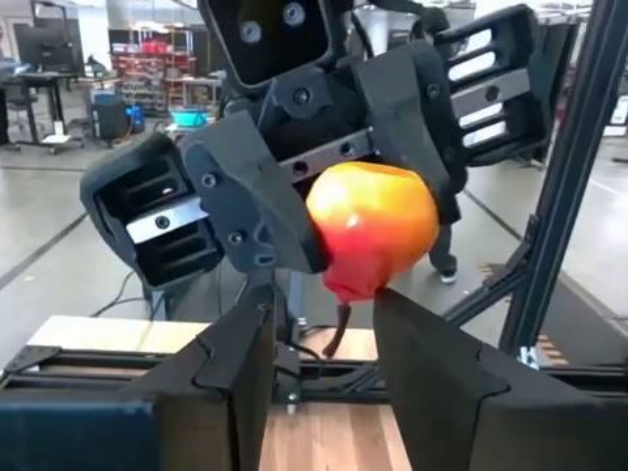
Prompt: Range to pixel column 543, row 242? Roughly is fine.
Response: 0.53 m

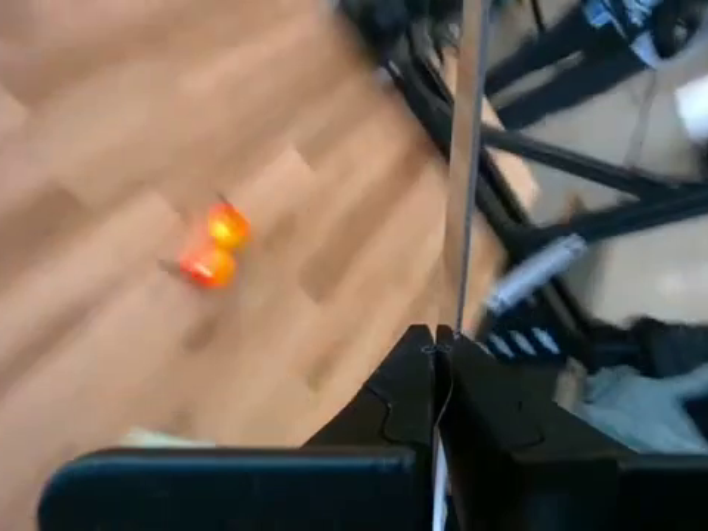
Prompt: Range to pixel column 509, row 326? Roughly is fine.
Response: 0.78 m

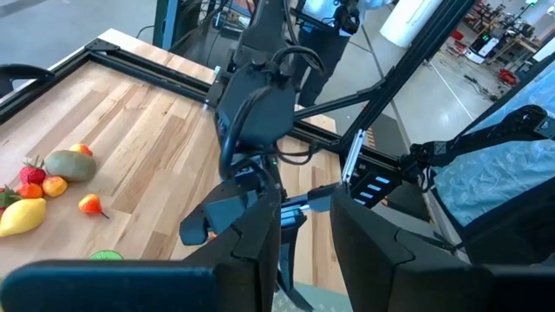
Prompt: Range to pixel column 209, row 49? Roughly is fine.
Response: 2.52 m

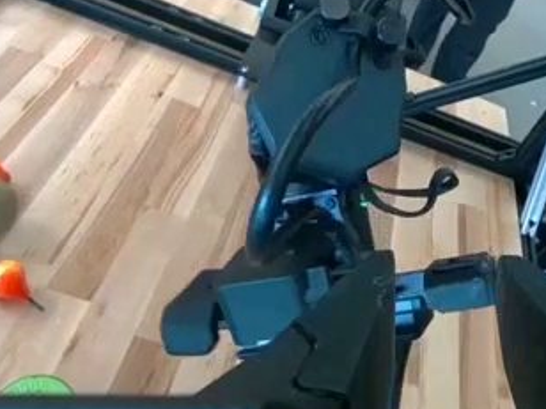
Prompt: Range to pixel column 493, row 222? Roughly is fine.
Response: 0.73 m

